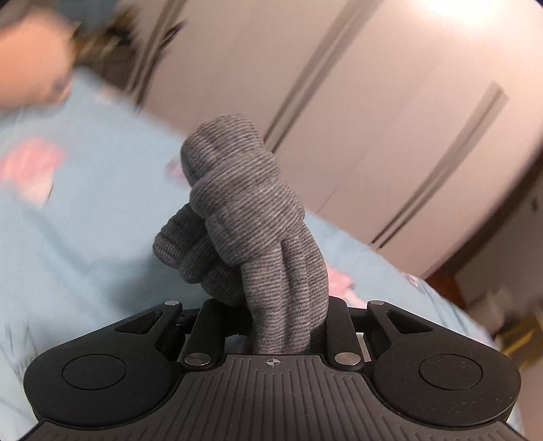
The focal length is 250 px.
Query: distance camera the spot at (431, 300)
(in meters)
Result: Roughly 0.532 m.
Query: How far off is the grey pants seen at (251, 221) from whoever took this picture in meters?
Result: Roughly 0.078 m.
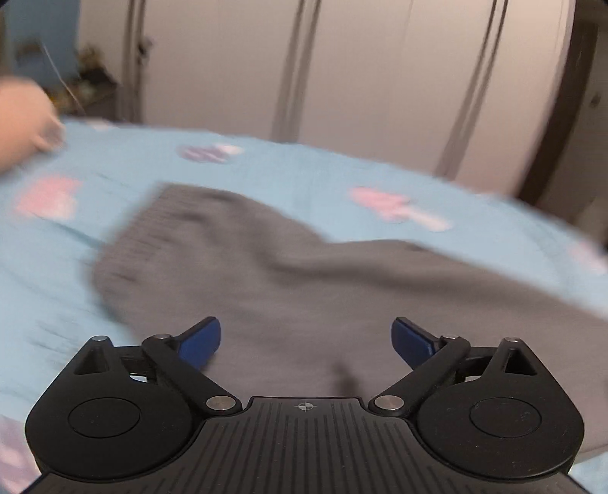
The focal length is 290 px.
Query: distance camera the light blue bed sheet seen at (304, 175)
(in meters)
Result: Roughly 0.423 m.
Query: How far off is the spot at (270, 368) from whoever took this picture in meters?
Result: Roughly 0.180 m.
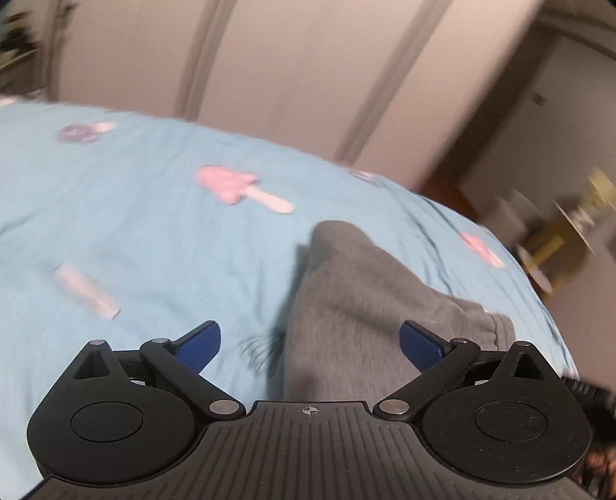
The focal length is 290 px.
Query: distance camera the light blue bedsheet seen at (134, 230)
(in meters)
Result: Roughly 0.286 m.
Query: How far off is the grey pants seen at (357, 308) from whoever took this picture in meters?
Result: Roughly 0.269 m.
